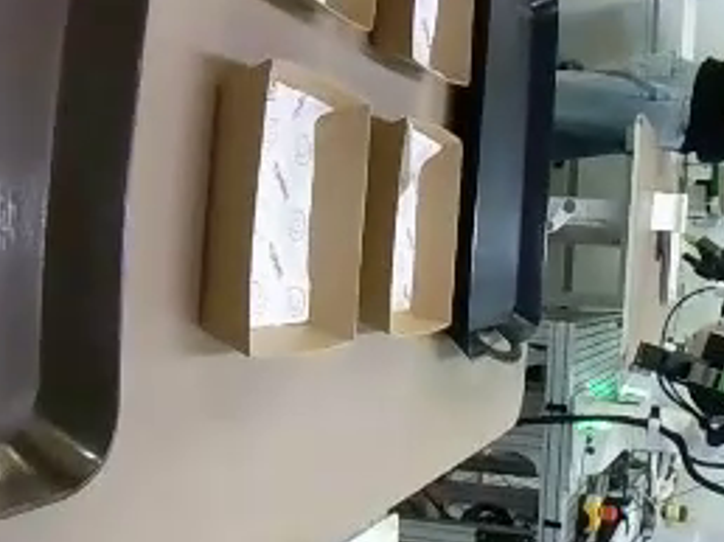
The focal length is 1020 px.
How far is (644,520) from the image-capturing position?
2.893m

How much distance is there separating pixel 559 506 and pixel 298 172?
2.040 m

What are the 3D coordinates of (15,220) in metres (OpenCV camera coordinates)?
(-0.129, -0.018, 0.362)

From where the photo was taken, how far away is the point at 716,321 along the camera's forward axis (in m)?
1.064

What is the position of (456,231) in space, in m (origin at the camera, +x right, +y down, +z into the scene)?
(0.072, -0.030, 0.783)

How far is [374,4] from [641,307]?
2028mm

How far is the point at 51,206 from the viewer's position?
380mm

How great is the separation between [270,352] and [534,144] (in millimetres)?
634

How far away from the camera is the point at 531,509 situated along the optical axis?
2.521 meters

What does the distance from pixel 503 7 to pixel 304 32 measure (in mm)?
431

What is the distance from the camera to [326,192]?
605 mm

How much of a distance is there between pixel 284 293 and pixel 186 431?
0.121m

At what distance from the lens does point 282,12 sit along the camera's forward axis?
54.9 cm

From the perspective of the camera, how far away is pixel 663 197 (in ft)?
8.910

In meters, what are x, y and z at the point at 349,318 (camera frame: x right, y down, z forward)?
(-0.008, 0.028, 0.599)

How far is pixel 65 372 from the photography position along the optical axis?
382 mm

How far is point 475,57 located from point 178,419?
516mm

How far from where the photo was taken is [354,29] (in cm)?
64.4
